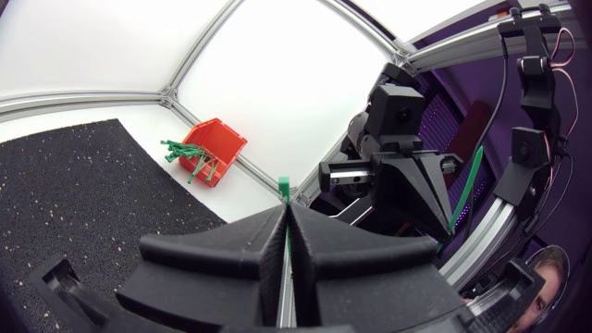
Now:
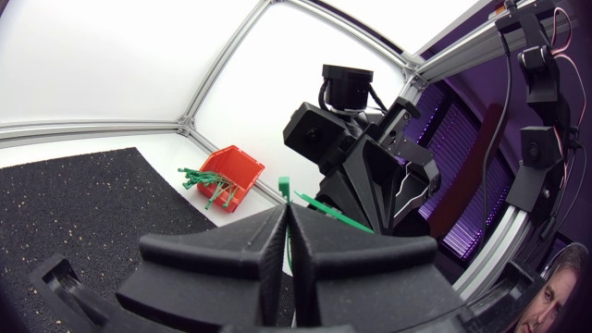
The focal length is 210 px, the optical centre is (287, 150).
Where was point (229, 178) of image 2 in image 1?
[211, 151]
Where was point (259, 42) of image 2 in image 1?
[250, 15]
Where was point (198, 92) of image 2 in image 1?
[183, 63]
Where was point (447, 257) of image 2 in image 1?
hidden
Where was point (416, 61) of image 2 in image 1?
[408, 49]
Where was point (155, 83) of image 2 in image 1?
[141, 52]
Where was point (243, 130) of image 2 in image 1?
[227, 104]
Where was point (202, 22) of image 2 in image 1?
out of view
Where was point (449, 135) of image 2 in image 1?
[430, 124]
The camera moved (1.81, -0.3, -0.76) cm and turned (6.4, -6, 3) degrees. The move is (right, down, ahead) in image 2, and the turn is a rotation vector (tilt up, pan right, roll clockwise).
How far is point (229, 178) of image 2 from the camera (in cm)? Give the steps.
In image 1: (211, 151)
Lens distortion: small
Without the rotation = (211, 151) rotated by (-6.4, 6, -3) degrees = (235, 178)
Shift in x = 235 - 229 = 6 px, too small to triangulate
Depth by eye: about 72.7 cm
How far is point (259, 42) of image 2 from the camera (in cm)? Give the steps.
In image 1: (250, 15)
Lens distortion: too large to triangulate
Depth by eye: about 80.2 cm
